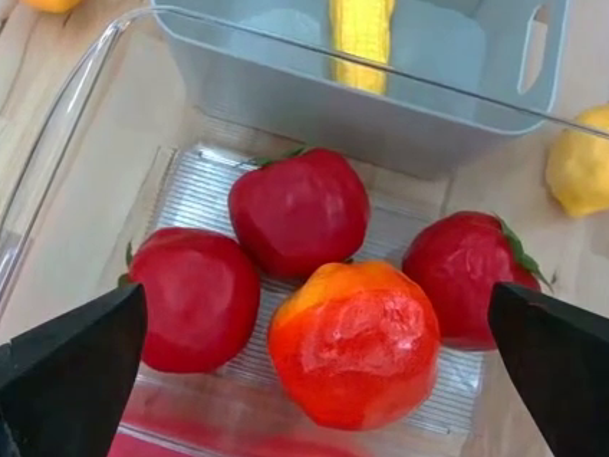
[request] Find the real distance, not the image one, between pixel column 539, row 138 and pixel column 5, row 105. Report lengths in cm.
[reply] 33.5
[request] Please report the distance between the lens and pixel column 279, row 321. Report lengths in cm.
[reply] 19.9
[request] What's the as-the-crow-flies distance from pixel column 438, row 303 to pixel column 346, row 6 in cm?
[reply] 17.8
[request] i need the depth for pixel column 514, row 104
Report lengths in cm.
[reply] 25.1
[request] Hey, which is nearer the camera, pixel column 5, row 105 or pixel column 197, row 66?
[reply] pixel column 197, row 66
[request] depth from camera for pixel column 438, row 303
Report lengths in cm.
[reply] 21.6
